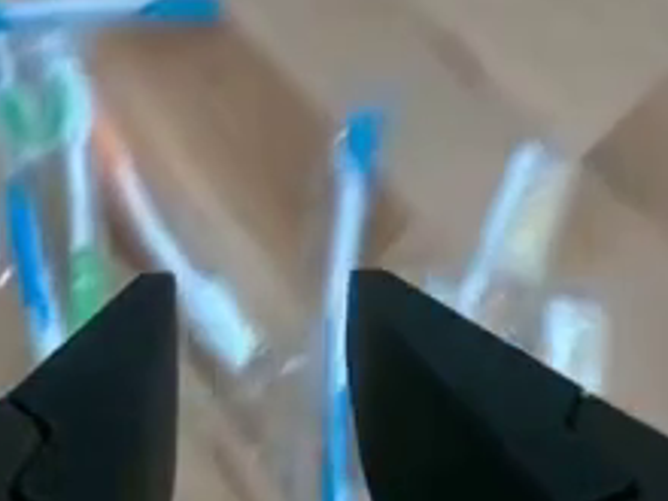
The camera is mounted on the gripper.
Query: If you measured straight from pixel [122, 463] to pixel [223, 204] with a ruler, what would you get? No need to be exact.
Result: 25 centimetres
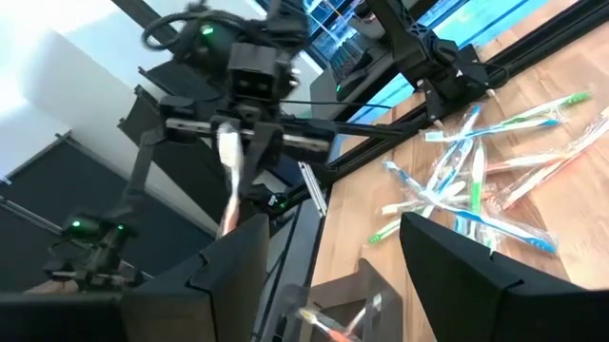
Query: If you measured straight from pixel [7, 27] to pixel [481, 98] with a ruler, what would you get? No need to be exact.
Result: 328 centimetres
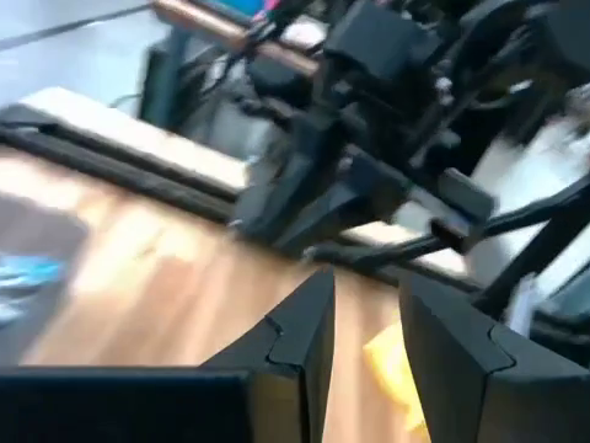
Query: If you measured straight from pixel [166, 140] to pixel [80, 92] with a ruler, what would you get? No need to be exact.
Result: 213 centimetres
